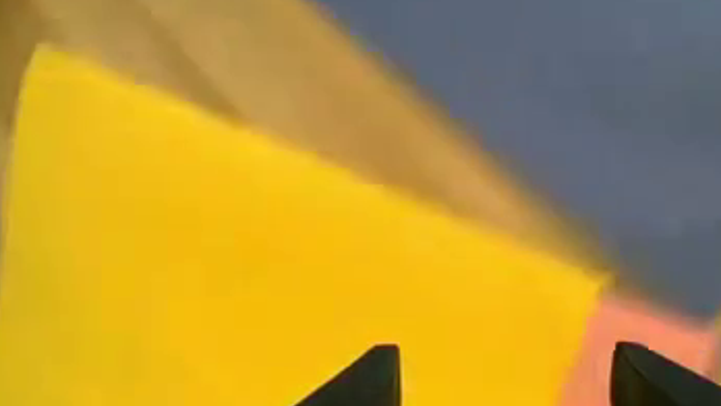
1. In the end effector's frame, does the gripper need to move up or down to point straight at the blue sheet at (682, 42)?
up
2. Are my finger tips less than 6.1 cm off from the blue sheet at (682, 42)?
no
